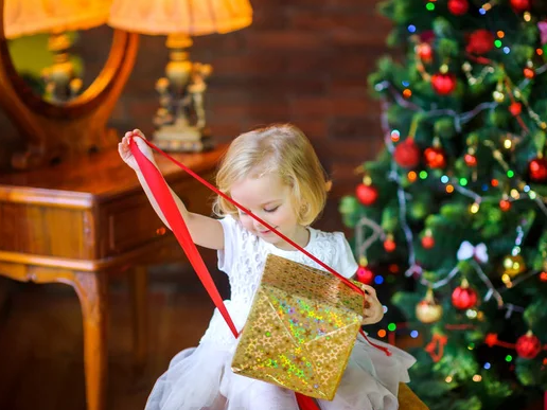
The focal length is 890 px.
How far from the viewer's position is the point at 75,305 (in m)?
3.36

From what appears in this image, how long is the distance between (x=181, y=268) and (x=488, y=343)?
1.44m

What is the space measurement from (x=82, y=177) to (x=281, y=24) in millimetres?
1354

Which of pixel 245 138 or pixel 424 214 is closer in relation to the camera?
pixel 245 138

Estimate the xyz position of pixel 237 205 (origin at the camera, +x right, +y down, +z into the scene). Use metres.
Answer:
(-0.06, 0.00, 1.46)

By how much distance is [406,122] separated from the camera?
2.52 metres

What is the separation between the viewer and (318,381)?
1382 millimetres

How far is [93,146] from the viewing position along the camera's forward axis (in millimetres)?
2544

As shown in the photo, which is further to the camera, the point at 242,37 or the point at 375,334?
the point at 242,37

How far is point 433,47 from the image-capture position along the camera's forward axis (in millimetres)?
2441

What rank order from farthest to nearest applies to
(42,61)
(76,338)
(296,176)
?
(76,338), (42,61), (296,176)

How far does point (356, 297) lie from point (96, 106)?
1399 millimetres

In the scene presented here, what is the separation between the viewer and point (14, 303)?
10.8 ft

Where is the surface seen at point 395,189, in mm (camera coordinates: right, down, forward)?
(354, -46, 2576)

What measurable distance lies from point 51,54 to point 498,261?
137cm

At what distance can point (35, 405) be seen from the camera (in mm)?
2552

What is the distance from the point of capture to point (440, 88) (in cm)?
239

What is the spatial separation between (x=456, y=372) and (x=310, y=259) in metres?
1.07

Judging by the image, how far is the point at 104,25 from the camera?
103 inches

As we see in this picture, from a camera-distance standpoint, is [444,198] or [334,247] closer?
[334,247]

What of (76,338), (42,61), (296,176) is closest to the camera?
(296,176)

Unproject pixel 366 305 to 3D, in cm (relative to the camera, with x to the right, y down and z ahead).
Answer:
(16, 17, 151)

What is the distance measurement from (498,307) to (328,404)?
1.14 meters
